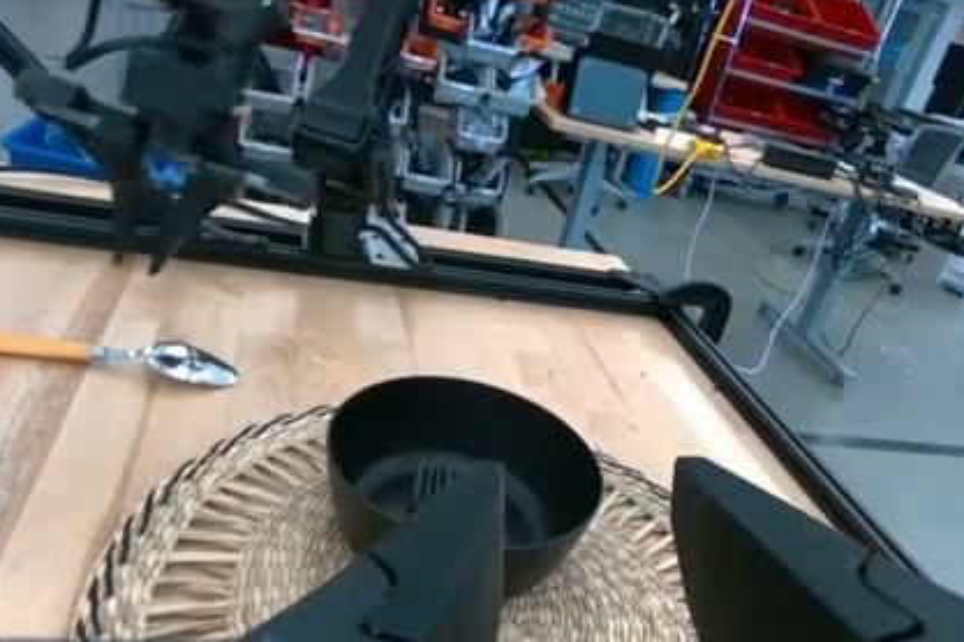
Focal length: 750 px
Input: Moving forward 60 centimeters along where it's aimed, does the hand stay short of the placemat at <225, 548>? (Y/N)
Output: N
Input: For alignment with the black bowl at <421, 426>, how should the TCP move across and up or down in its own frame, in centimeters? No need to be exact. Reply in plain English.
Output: To center the black bowl at <421, 426> on the tool axis, the gripper moves 7 centimeters left and 16 centimeters down.
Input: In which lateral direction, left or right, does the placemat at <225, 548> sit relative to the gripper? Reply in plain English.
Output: Aligning the TCP with the placemat at <225, 548> requires a shift to the left.
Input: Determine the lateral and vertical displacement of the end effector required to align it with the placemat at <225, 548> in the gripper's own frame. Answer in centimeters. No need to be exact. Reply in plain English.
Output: In gripper coordinates, pointing the fingers straight at the placemat at <225, 548> calls for a shift of 17 centimeters left and 18 centimeters down.
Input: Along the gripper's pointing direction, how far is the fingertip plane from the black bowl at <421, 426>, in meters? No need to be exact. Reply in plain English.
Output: In the gripper's forward direction, the gap from the tips to the black bowl at <421, 426> measures 0.35 meters.
